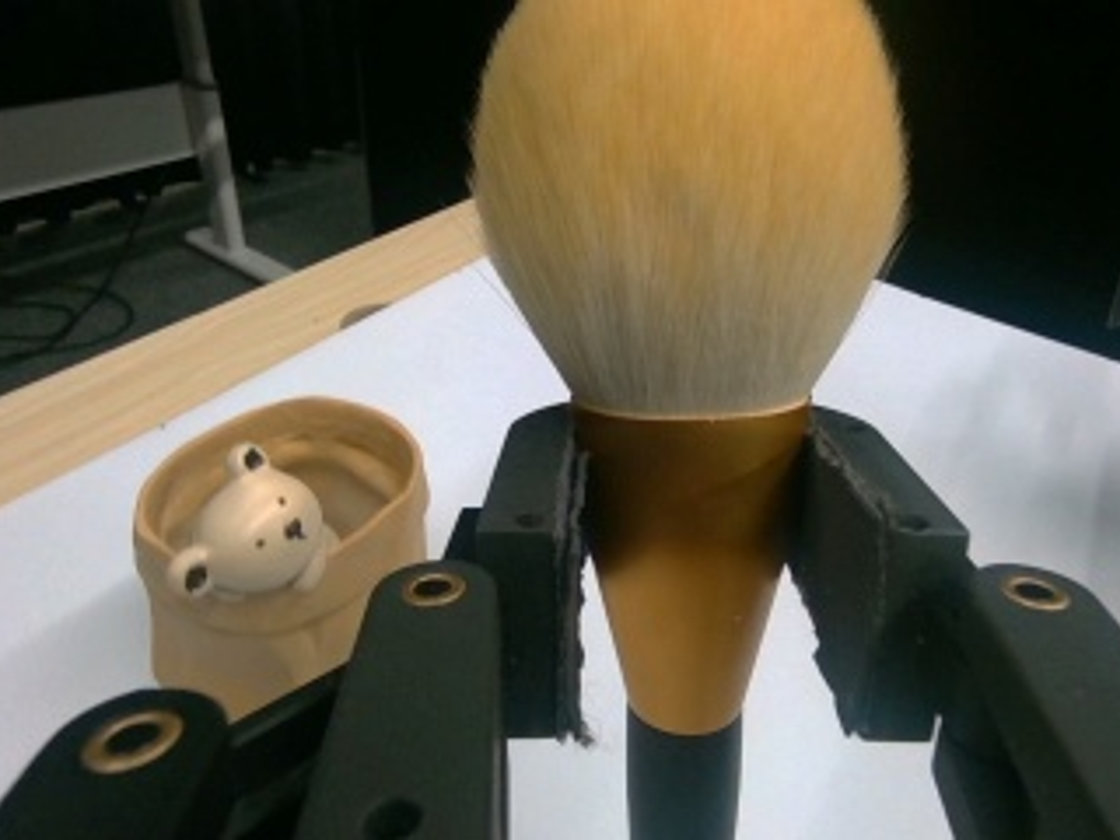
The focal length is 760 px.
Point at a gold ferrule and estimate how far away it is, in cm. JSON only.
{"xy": [687, 477], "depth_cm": 8.1}
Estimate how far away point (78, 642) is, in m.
0.249
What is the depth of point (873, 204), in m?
0.072
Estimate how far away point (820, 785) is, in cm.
24.5
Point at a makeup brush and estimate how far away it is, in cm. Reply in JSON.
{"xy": [694, 183], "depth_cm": 6.5}
